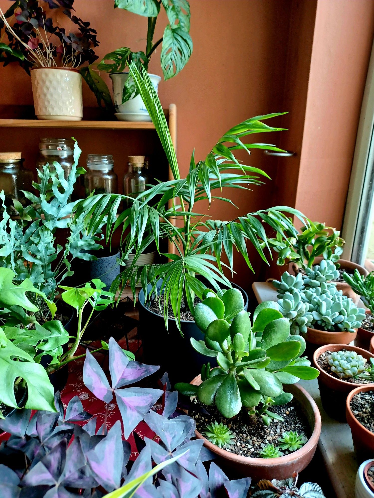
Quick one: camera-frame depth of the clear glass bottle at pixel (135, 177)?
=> It's roughly 119.2 cm from the lens.
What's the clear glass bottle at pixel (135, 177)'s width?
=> Approximately 7.2 cm.
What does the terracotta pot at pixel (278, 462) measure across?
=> 18.4 cm, roughly.
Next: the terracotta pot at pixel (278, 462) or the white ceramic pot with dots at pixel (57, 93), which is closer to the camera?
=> The closer one is the terracotta pot.
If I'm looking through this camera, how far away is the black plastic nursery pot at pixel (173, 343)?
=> The camera is 80.3 cm from the black plastic nursery pot at pixel (173, 343).
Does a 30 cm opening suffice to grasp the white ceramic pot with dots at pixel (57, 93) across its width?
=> Yes
